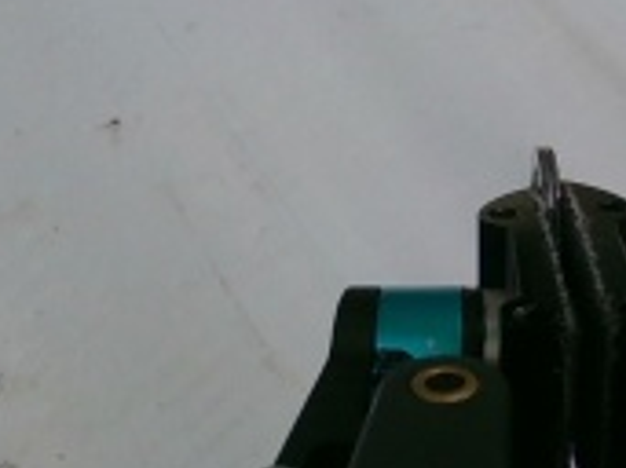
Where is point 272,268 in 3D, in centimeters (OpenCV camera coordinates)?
(-1.4, 1.3, 31.9)

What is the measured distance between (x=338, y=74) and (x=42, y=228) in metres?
0.137

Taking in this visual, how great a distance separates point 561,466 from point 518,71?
0.274m

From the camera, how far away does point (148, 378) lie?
31.3 cm

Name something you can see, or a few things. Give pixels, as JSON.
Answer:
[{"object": "small metal ring", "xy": [543, 170]}]

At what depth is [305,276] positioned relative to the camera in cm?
31.4

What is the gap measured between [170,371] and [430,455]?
26.0 centimetres

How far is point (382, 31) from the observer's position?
1.160 feet

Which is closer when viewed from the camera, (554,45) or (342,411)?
(342,411)

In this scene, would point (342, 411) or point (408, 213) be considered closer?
point (342, 411)

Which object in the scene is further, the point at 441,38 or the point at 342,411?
the point at 441,38

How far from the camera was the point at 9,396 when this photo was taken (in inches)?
12.74

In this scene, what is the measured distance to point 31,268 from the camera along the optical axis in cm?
34.5

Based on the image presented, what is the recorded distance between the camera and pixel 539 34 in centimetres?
33.3

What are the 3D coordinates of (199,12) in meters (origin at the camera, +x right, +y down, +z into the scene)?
(-0.050, -0.102, 0.382)

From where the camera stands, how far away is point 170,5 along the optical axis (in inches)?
15.28

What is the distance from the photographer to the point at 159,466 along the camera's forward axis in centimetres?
29.8

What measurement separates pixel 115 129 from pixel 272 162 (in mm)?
74
